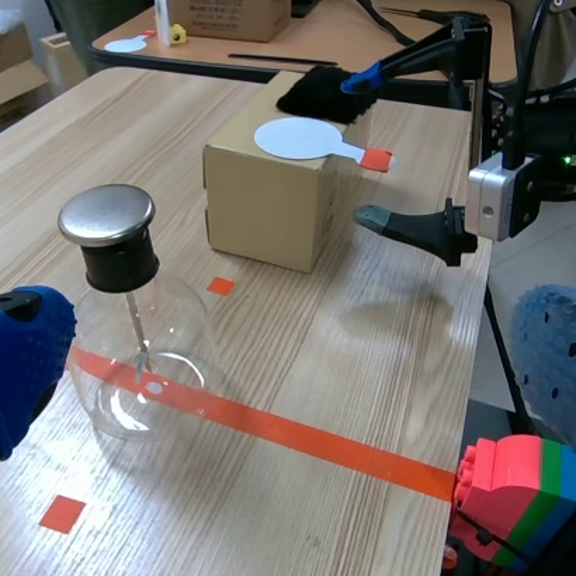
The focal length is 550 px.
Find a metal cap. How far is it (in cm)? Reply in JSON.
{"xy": [106, 214], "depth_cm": 28.1}
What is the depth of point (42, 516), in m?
0.322
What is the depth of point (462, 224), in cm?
39.9
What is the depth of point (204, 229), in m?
0.531
